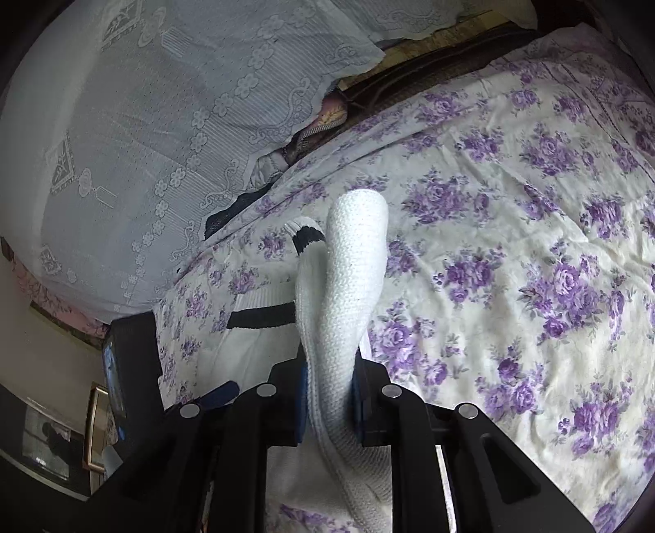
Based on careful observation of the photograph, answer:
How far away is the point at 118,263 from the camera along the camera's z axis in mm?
617

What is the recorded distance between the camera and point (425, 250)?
0.226 metres

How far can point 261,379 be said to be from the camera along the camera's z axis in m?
0.248

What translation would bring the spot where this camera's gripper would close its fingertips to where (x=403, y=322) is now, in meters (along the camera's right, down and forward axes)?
(0.063, 0.001, 0.080)

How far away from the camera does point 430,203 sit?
0.245 meters

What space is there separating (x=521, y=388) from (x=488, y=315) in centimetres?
6.0

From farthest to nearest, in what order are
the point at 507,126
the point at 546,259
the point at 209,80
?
the point at 209,80 > the point at 507,126 > the point at 546,259

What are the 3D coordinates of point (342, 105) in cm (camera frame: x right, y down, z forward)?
(2.5, -34.7, 41.7)

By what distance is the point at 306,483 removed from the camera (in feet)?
0.519

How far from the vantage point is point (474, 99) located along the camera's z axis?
21.0cm

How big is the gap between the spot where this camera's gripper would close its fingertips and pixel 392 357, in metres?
0.090

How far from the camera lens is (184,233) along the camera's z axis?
1.965ft

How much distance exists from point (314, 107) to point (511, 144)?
33.7 centimetres

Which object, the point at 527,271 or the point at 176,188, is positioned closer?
the point at 527,271

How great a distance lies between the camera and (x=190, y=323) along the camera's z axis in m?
0.456

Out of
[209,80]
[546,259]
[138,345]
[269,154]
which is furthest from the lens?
[269,154]

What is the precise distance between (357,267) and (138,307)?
103.9 cm

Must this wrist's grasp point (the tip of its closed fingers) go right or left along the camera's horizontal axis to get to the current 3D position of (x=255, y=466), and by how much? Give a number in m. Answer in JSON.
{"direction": "left", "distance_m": 0.018}

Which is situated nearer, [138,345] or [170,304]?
[138,345]

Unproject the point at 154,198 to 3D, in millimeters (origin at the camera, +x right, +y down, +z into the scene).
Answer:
(-446, -205, 506)

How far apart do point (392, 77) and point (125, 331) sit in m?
0.510

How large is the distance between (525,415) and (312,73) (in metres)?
0.513

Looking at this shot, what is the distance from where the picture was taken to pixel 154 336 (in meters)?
0.118

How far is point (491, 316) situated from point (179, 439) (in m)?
0.193

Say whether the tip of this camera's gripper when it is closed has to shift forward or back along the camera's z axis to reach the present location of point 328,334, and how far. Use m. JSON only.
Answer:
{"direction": "back", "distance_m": 0.032}

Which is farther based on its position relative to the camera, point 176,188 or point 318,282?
point 176,188

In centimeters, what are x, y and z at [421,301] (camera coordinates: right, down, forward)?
(7.9, 2.0, 20.7)
